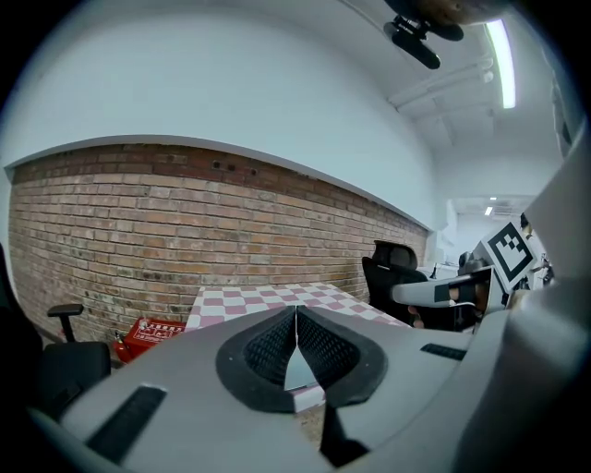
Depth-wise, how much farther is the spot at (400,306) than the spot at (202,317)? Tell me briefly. Around 13.0 inches deeper.
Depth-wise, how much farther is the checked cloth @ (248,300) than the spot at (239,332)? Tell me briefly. Around 20.4 inches deeper.
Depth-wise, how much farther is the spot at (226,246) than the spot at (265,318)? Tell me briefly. Around 23.0 inches deeper.
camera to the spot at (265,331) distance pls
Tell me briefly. Somewhere near 2.6 inches.
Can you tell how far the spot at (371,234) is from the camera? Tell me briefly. Around 46.0 inches.
